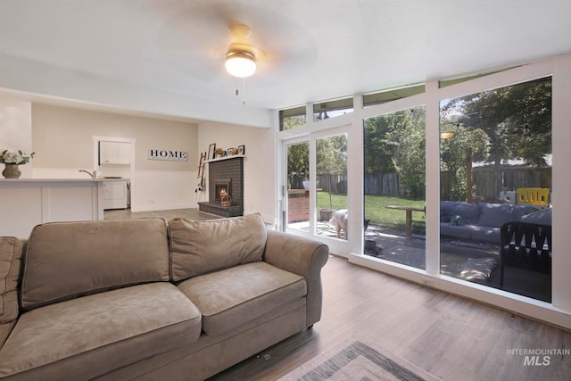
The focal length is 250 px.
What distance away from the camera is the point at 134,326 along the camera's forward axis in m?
1.20

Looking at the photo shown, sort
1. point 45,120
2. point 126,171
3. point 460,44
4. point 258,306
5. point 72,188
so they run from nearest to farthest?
point 258,306, point 460,44, point 72,188, point 45,120, point 126,171

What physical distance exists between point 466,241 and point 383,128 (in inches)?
64.2

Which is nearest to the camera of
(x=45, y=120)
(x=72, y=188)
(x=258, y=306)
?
(x=258, y=306)

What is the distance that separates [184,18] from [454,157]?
9.33 ft

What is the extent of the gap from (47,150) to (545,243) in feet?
29.6

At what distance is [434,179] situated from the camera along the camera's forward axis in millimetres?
2812

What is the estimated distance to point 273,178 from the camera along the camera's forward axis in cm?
492

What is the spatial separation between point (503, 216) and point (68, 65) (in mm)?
4819

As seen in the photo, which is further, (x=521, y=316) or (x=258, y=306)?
(x=521, y=316)

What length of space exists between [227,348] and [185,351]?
25 cm

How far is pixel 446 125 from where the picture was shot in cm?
277

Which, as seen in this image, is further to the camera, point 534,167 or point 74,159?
point 74,159

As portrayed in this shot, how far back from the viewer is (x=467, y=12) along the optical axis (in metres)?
1.69

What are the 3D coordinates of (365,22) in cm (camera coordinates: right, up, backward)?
(59, 124, -188)

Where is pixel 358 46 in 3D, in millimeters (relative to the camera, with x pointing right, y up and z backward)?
(636, 1256, -2227)

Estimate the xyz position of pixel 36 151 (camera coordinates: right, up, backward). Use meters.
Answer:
(-5.88, 0.93, -6.00)

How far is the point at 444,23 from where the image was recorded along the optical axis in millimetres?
1822

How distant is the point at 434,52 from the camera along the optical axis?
222 centimetres

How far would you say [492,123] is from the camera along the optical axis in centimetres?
250

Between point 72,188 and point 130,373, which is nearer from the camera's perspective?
point 130,373

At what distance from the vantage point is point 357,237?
3.57 meters

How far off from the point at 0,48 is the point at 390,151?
428 centimetres
